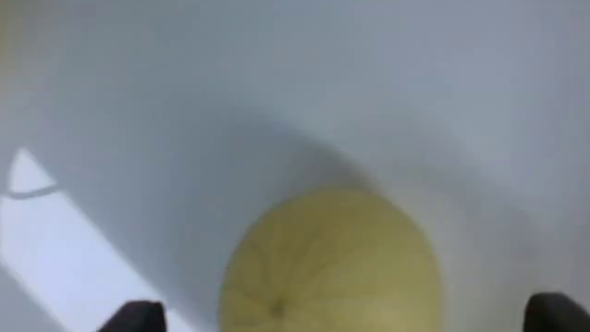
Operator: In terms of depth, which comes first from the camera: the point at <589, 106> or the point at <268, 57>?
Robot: The point at <589, 106>
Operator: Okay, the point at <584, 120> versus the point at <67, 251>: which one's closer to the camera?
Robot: The point at <584, 120>
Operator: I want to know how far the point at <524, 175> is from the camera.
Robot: Roughly 18.9cm
